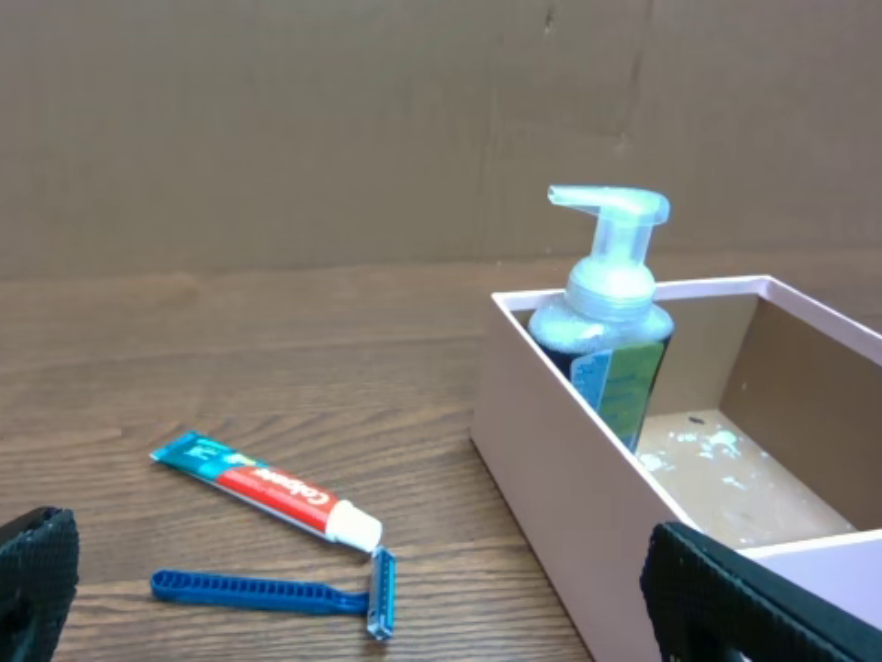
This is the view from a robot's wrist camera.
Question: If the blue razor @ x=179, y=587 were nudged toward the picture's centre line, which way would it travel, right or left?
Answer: right

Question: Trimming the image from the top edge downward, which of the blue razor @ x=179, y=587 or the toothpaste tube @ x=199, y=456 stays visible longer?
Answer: the blue razor

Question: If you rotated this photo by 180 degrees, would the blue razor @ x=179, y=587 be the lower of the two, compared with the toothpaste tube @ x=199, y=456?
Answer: no

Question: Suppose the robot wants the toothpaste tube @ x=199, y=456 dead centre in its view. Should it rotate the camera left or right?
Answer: left

